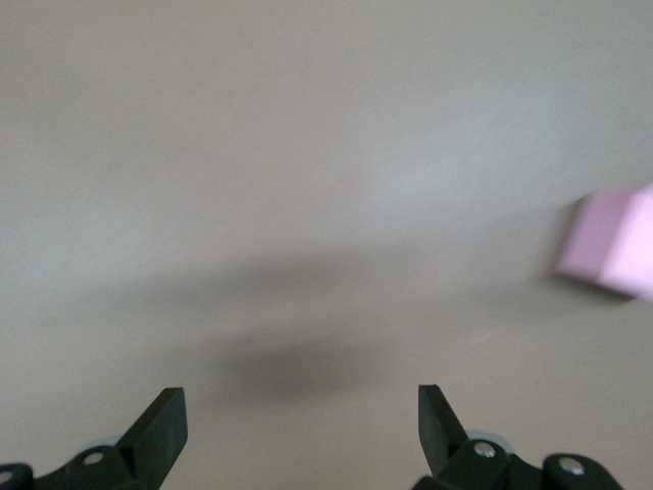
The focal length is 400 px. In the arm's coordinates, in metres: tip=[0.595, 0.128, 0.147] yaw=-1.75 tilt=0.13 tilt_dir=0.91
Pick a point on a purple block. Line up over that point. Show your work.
Purple block: pixel (608, 250)
Spot straight below the gripper: (335, 310)
Offset right in the image: about 0.180 m
Offset up in the image: about 0.049 m
Image right, in the arm's axes = (cos(yaw), sin(yaw)) = (cos(-1.75), sin(-1.75)) = (-0.178, -0.984)
Image up, in the arm's axes = (-sin(yaw), cos(yaw)) = (0.984, -0.178)
Move = offset right * image right + offset up * image up = 0.180 * (-0.178, -0.984) + 0.049 * (0.984, -0.178) = (0.016, -0.186) m
Goal = tip + move = (0.595, 0.128) + (0.016, -0.186) = (0.611, -0.058) m
Length of the move = sqrt(0.016^2 + (-0.186)^2) = 0.187 m
Lined up already (within 0.02 m)? 0.187 >= 0.02, so no
